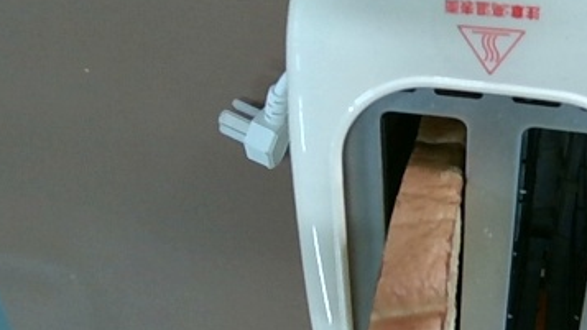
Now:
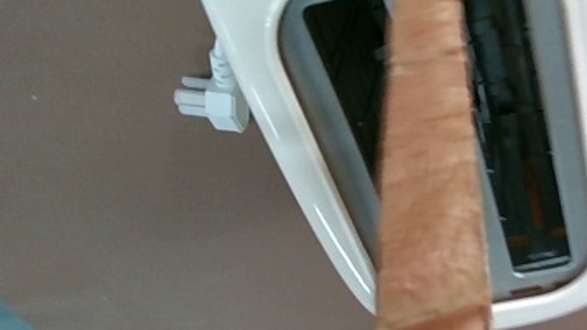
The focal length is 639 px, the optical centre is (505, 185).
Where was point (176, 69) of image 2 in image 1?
[232, 90]
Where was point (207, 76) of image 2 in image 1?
[259, 106]
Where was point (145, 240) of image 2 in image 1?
[137, 235]
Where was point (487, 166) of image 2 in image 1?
[508, 312]
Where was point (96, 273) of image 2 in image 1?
[76, 250]
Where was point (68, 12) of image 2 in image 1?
[151, 5]
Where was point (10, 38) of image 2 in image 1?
[87, 11]
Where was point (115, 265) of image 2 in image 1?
[98, 249]
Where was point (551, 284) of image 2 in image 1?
out of view
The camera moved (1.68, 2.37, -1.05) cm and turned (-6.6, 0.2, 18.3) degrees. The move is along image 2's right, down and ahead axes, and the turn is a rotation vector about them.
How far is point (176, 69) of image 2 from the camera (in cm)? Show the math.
Match in image 1: (232, 90)
Lens distortion: small
Corrected for the turn = (232, 90) rotated by (6.6, -0.2, -18.3) degrees = (197, 108)
Disparity in y = 108 - 69 = 39 px
Pixels from centre = 108 - 185 = -77 px
Depth = (focal length * move down - pixels from centre * move ahead) / disparity = (639 * 2.37 - (-77) * (-1.05)) / 39 = (1514.43 - 80.85) / 39 = 1433.58 / 39 = 36.8 cm
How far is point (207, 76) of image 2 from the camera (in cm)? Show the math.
Match in image 1: (259, 106)
Lens distortion: small
Corrected for the turn = (259, 106) rotated by (6.6, -0.2, -18.3) degrees = (229, 115)
Disparity in y = 115 - 76 = 39 px
Pixels from centre = 115 - 185 = -70 px
Depth = (focal length * move down - pixels from centre * move ahead) / disparity = (639 * 2.37 - (-70) * (-1.05)) / 39 = (1514.43 - 73.5) / 39 = 1440.93 / 39 = 36.9 cm
